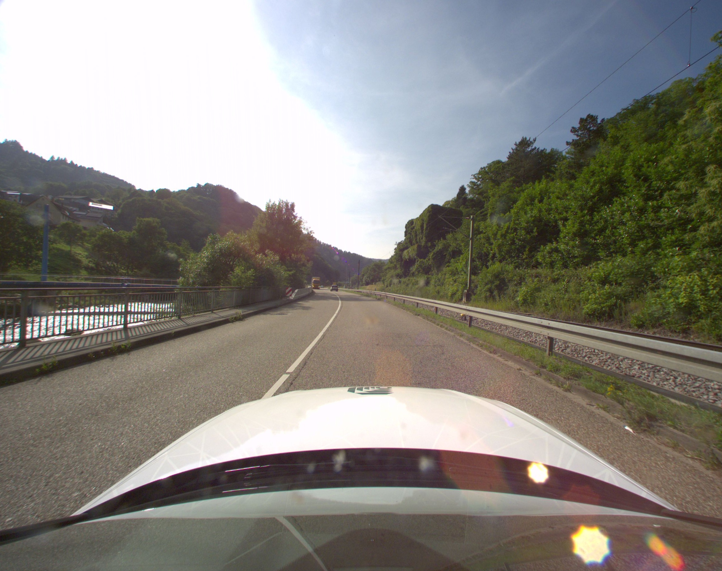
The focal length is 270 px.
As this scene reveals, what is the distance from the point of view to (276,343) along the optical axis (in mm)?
7211

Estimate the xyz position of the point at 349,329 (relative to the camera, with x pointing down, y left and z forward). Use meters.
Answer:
(1.59, 0.59, 9.62)

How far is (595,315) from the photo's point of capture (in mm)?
10995

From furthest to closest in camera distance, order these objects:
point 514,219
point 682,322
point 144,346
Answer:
1. point 514,219
2. point 682,322
3. point 144,346

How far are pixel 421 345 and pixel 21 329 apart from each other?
8.70 metres

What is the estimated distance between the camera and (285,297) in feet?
96.4

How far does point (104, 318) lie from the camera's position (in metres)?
7.40

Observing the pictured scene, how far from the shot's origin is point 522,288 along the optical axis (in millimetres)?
17434

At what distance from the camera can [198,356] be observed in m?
5.81

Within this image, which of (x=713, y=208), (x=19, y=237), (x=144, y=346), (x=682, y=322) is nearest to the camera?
(x=144, y=346)

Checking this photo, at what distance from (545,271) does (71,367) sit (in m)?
19.1

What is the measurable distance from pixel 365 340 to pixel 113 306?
23.6 feet

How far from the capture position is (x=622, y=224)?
1411 centimetres

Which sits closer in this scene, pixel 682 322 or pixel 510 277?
pixel 682 322

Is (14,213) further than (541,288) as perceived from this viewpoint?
Yes

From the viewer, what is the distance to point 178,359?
559 cm

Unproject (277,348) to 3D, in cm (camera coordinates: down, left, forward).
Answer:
(159, 222, 674)

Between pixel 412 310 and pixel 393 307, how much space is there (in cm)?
392

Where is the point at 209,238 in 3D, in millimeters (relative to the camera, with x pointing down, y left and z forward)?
(-3327, 11754, 20242)

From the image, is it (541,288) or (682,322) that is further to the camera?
(541,288)

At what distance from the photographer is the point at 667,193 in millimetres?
12245

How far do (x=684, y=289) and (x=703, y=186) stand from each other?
5.67 meters

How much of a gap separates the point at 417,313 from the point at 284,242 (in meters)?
32.4
